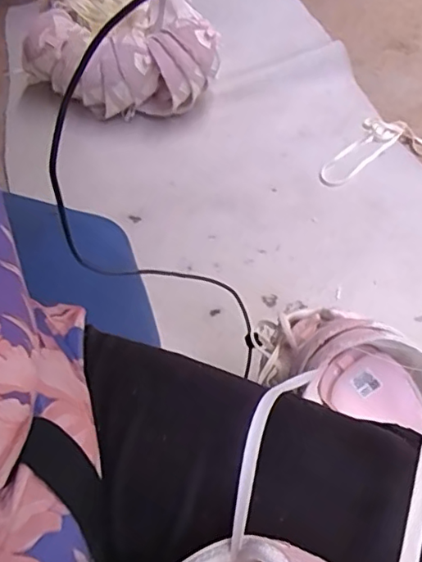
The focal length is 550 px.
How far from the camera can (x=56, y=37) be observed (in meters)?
1.150

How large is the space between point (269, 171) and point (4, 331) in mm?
943

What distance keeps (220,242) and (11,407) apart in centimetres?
78.3

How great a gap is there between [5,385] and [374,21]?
1.527 metres

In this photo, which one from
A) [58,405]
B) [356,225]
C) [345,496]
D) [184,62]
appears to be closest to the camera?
[345,496]

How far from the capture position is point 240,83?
4.212 ft

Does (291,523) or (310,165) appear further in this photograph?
(310,165)

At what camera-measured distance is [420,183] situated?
106.4 cm

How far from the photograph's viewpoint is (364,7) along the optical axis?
153.8cm

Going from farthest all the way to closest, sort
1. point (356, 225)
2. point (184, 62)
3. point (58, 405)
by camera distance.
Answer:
point (184, 62), point (356, 225), point (58, 405)

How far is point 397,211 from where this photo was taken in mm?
1032

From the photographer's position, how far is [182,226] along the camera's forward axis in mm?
1065

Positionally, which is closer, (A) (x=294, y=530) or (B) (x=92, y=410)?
(A) (x=294, y=530)

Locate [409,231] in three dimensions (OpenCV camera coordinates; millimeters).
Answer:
(362, -90, 1004)

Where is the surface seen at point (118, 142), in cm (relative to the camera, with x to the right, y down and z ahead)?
(-20.3, -30.4, 123.4)

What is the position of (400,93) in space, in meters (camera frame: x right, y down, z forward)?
(0.426, -0.421, 1.251)

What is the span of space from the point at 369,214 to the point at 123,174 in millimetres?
516

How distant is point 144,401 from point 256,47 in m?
1.199

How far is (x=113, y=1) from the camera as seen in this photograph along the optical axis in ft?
4.078

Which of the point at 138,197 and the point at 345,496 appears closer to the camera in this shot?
the point at 345,496

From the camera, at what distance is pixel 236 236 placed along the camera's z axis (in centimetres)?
102.7

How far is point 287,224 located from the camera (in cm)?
104.0

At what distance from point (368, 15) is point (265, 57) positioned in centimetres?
37.4
